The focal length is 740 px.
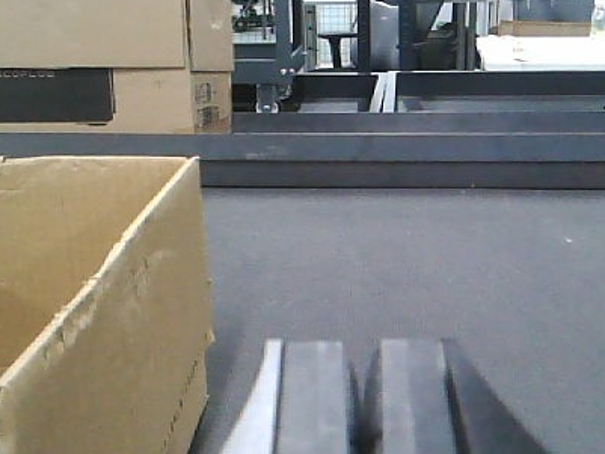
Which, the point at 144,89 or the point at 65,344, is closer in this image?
the point at 65,344

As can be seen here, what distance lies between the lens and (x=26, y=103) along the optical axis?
3.486 feet

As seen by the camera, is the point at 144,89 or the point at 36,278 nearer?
the point at 36,278

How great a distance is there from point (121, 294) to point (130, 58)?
2.377 feet

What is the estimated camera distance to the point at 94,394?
1.107 ft

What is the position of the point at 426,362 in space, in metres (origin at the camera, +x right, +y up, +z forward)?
(0.017, -0.018, 0.101)

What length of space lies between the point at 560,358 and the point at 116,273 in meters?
0.41

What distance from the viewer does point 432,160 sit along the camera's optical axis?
98.1 cm

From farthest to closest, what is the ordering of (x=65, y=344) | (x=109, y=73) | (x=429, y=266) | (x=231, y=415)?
(x=109, y=73)
(x=429, y=266)
(x=231, y=415)
(x=65, y=344)

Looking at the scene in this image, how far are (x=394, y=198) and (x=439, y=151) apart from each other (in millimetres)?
86

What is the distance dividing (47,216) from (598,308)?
0.49 metres

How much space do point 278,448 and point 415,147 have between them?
90.9 centimetres

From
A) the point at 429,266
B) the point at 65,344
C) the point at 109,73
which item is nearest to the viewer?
the point at 65,344

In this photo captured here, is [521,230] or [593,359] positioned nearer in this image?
[593,359]

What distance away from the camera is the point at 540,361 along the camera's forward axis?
617 mm

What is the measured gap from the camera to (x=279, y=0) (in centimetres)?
160.6

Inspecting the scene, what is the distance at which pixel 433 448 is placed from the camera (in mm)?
85

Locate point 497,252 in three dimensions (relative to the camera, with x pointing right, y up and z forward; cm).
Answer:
(21.5, -2.8, 81.1)

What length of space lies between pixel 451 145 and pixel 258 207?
266 mm

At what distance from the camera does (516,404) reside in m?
0.56

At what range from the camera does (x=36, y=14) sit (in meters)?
1.02

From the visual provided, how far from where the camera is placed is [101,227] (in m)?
0.56

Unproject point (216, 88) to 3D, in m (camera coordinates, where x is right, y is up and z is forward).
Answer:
(-0.131, 0.213, 1.140)
